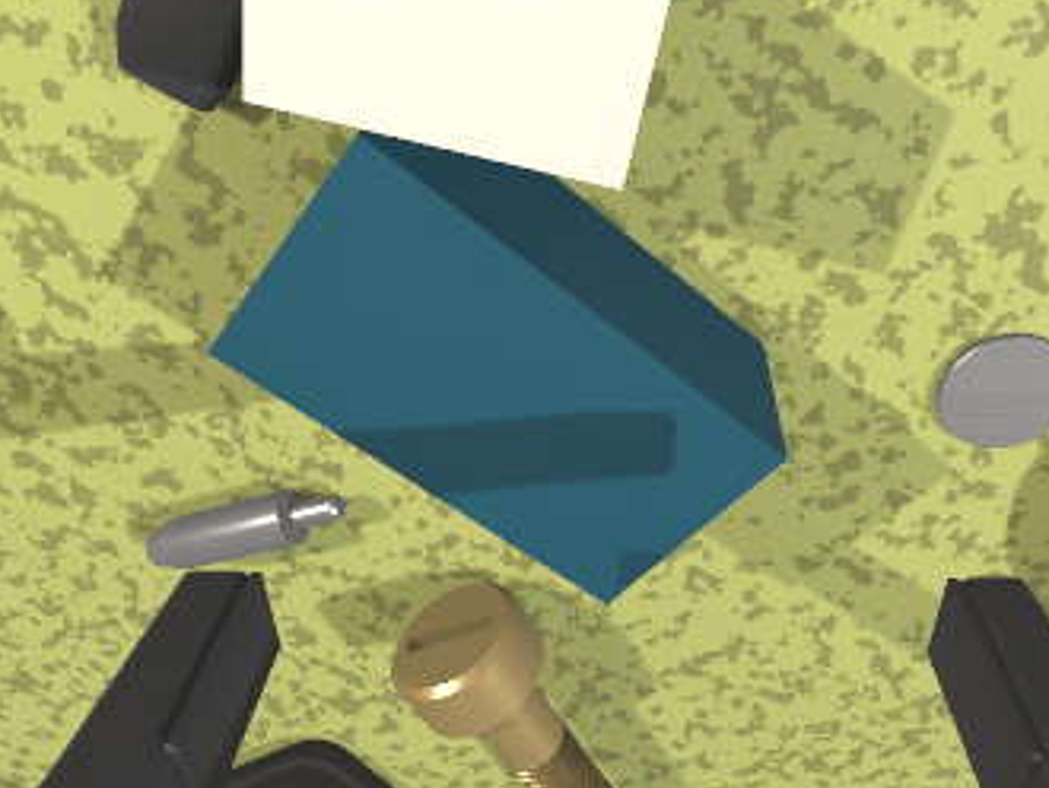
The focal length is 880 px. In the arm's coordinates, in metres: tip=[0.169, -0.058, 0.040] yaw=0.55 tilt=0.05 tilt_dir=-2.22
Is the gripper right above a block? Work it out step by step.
Block: at (510, 357)
Where the gripper would land: (616, 413)
Offset right in the image ≈ -0.016 m
Offset up in the image ≈ 0.009 m
Image right, in the arm's axes = (cos(yaw), sin(yaw)) = (cos(0.55), sin(0.55)) = (0.853, 0.523)
Image up, in the arm's axes = (-sin(yaw), cos(yaw)) = (-0.523, 0.853)
Move = offset right × image right + offset up × image up = -0.016 × (0.853, 0.523) + 0.009 × (-0.523, 0.853) = (-0.018, -0.001) m
New position = tip + move = (0.169, -0.058) + (-0.018, -0.001) = (0.151, -0.059) m
Distance to move = √((-0.018)² + (-0.001)²) = 0.018 m
Lined up (within 0.02 m)? 0.018 < 0.02, so yes
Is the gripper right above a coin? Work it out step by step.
Coin: at (1006, 389)
Where the gripper would land: (616, 413)
Offset right in the image ≈ 0.071 m
Offset up in the image ≈ -0.014 m, after correcting for the viewing angle (in raw pixels, the point is above the landing spot)
Image right, in the arm's axes = (cos(yaw), sin(yaw)) = (cos(0.55), sin(0.55)) = (0.853, 0.523)
Image up, in the arm's axes = (-sin(yaw), cos(yaw)) = (-0.523, 0.853)
Move = offset right × image right + offset up × image up = 0.071 × (0.853, 0.523) + (-0.014) × (-0.523, 0.853) = (0.068, 0.025) m
New position = tip + move = (0.169, -0.058) + (0.068, 0.025) = (0.237, -0.033) m
Distance to move = √(0.068² + 0.025²) = 0.072 m
Lined up (within 0.02 m)? 0.072 ≥ 0.02, so no
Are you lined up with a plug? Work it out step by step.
Plug: at (239, 529)
Where the gripper would land: (616, 413)
Offset right in the image ≈ -0.078 m
Offset up in the image ≈ -0.048 m
Image right, in the arm's axes = (cos(yaw), sin(yaw)) = (cos(0.55), sin(0.55)) = (0.853, 0.523)
Image up, in the arm's axes = (-sin(yaw), cos(yaw)) = (-0.523, 0.853)
Move = offset right × image right + offset up × image up = -0.078 × (0.853, 0.523) + (-0.048) × (-0.523, 0.853) = (-0.041, -0.082) m
New position = tip + move = (0.169, -0.058) + (-0.041, -0.082) = (0.128, -0.140) m
Distance to move = √((-0.041)² + (-0.082)²) = 0.092 m
Lined up (within 0.02 m)? 0.092 ≥ 0.02, so no
